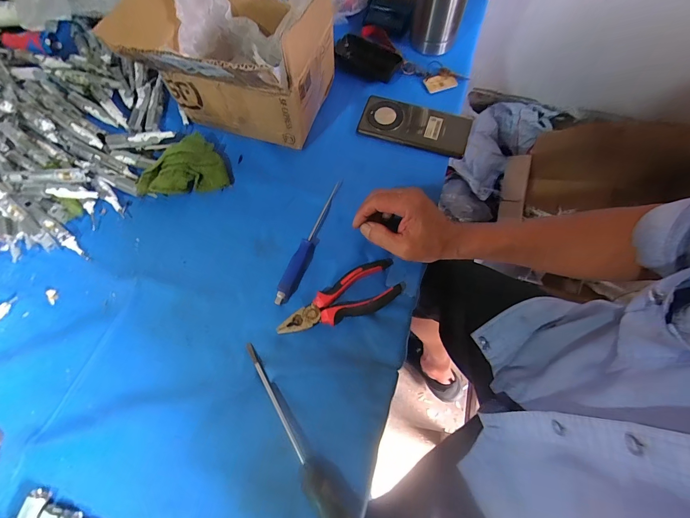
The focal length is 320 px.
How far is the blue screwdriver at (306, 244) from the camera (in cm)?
42.2
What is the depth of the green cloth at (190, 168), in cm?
45.9
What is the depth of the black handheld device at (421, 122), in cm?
48.5
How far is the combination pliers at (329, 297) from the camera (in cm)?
39.3
